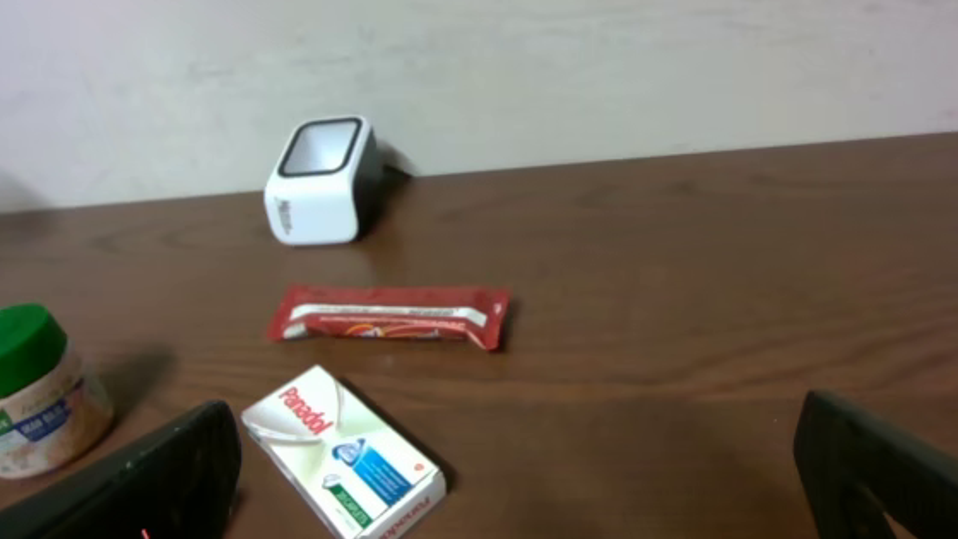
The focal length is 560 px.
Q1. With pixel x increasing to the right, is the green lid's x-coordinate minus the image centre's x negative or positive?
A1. negative

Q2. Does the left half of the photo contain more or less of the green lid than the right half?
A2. more

